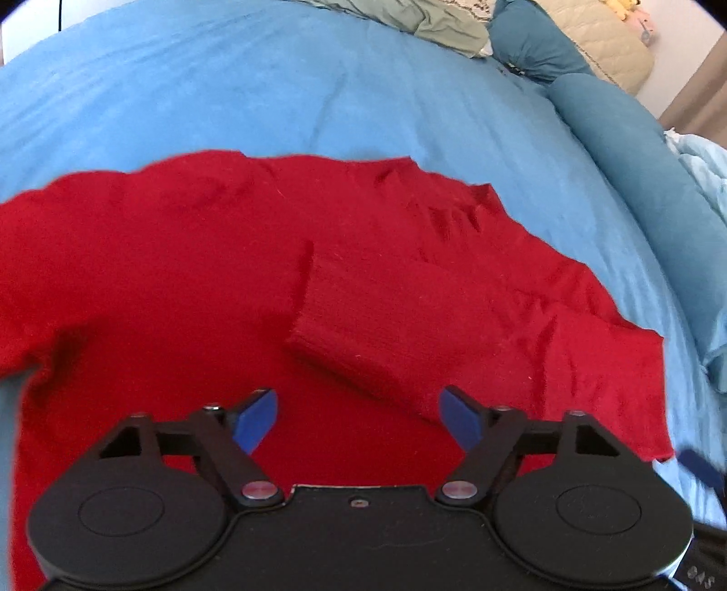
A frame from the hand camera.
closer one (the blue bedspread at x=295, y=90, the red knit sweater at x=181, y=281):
red knit sweater
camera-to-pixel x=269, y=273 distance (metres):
0.171
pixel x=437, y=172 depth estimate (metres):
0.289
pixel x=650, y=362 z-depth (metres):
0.266
